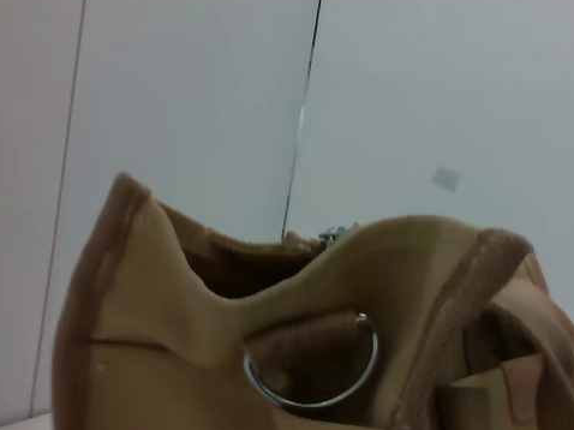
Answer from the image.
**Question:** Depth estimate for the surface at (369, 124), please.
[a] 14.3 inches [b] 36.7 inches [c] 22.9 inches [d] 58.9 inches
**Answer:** b

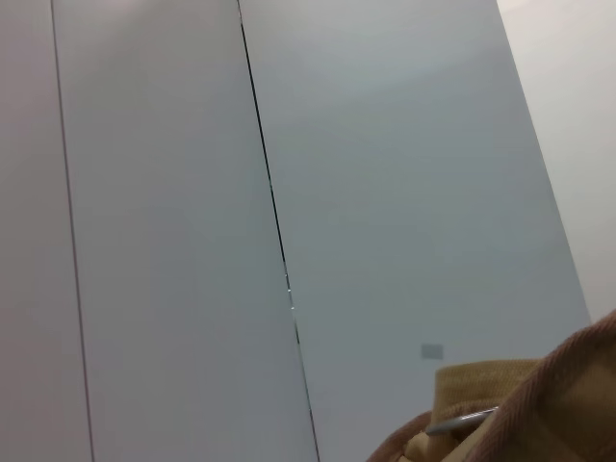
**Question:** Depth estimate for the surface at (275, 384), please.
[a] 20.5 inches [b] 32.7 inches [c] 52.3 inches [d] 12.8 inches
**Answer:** b

